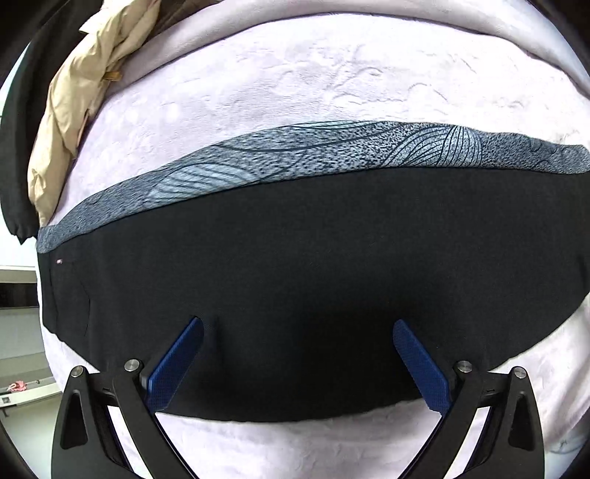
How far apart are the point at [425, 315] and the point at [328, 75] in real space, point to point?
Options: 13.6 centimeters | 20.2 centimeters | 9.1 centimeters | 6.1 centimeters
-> 20.2 centimeters
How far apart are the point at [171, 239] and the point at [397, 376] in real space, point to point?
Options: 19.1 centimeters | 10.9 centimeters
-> 19.1 centimeters
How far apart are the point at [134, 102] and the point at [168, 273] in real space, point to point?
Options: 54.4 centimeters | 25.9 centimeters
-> 25.9 centimeters
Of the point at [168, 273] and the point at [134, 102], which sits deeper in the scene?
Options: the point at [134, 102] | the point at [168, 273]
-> the point at [134, 102]
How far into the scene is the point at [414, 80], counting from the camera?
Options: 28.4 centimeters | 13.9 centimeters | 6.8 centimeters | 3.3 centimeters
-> 13.9 centimeters
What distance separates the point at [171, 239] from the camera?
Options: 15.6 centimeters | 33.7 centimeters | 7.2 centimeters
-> 15.6 centimeters
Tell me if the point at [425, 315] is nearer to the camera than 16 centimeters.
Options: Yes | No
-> Yes
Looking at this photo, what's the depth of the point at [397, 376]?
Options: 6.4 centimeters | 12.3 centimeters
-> 12.3 centimeters
